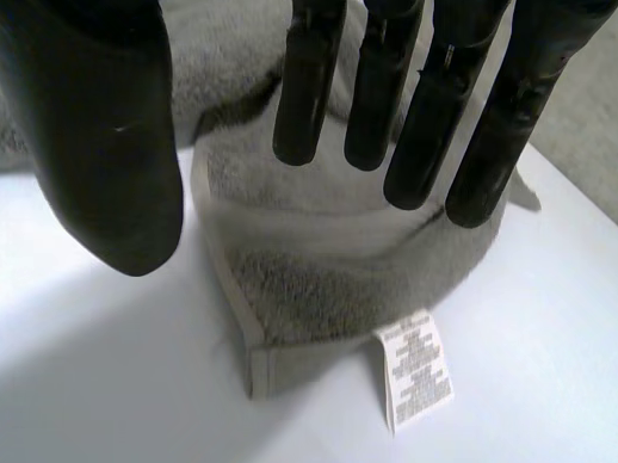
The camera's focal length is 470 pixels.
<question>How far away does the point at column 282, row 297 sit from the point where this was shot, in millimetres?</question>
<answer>194</answer>
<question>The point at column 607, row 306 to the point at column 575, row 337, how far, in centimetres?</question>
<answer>9</answer>
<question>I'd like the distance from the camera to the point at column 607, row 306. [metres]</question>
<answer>0.39</answer>
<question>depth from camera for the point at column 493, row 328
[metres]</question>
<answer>0.28</answer>
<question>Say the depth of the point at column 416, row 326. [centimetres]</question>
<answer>22</answer>
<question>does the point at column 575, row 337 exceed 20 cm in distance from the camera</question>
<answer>yep</answer>
